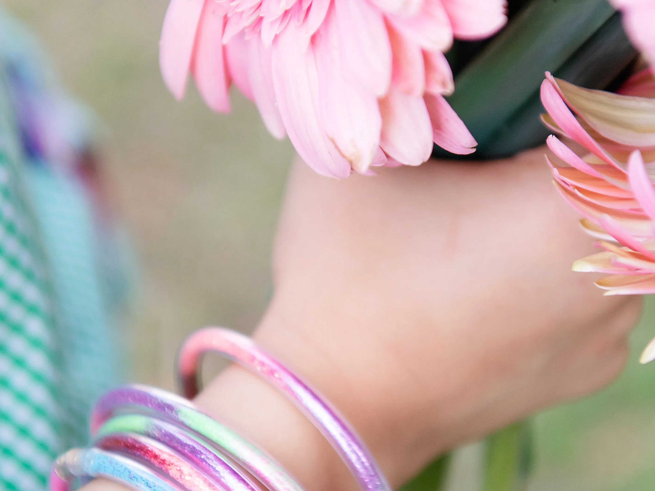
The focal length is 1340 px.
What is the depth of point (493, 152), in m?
0.317
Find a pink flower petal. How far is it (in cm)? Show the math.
Location: (344, 102)
Endpoints: (324, 23), (367, 171)
Size in the image = sqrt((367 - 324)**2 + (171 - 23)**2) = 154 px
Physical size ~ 2.8 cm
Depth = focal length * physical size / size in the image = 1340 * 2.8 / 154 = 24.4 cm
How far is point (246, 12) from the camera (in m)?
0.256
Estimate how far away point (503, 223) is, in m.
0.319
